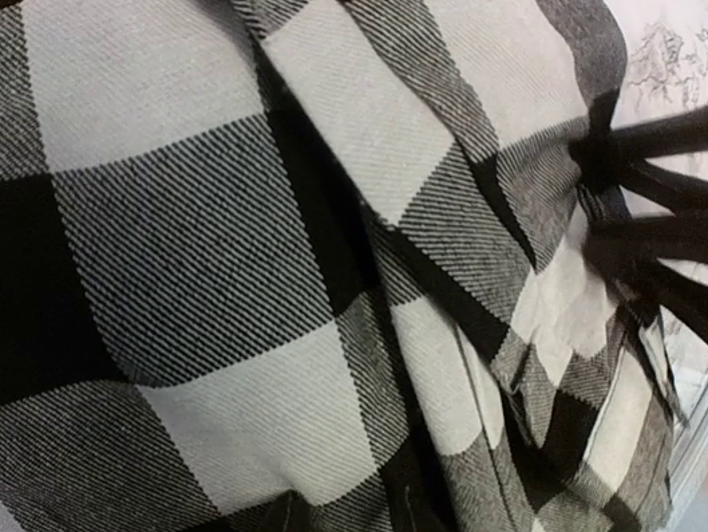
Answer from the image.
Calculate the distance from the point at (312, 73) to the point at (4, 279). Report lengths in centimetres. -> 6.4 centimetres
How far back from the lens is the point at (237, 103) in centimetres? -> 7.3 centimetres
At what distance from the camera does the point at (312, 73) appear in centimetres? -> 7.4 centimetres
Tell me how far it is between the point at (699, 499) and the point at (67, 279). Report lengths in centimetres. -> 46.5 centimetres
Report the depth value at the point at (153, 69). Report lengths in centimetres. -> 6.7 centimetres
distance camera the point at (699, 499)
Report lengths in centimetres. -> 28.3 centimetres
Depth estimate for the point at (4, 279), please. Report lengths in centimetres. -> 6.0 centimetres
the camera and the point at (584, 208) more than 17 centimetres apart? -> no
